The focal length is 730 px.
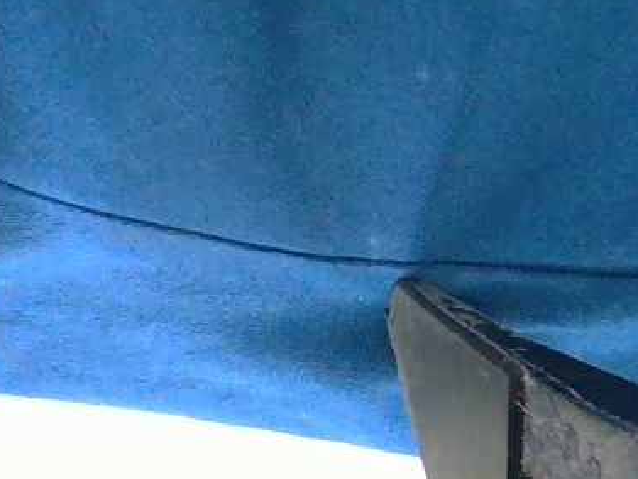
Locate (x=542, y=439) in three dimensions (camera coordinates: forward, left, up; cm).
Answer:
(9.3, -2.6, -2.4)

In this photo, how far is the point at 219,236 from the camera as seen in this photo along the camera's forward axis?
0.488 ft

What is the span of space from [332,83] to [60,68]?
1.90 inches

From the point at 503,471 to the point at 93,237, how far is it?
0.091 meters

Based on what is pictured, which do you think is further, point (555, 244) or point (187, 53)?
point (555, 244)

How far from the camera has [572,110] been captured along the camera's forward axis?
124 millimetres

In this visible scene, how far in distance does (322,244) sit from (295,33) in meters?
0.046

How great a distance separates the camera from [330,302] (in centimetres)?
15.8

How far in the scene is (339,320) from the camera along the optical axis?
0.527 ft

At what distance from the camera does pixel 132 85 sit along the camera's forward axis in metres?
0.126

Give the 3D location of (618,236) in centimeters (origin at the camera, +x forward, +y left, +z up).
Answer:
(13.8, -5.1, 0.1)

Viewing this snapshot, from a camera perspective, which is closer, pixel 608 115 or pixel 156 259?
pixel 608 115

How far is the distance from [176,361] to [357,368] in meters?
0.043

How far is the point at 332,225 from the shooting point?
5.66 inches

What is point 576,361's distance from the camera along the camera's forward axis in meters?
0.107

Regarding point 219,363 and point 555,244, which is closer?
point 555,244

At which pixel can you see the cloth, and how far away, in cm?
(312, 16), 11.5 cm

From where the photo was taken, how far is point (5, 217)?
14.8 centimetres
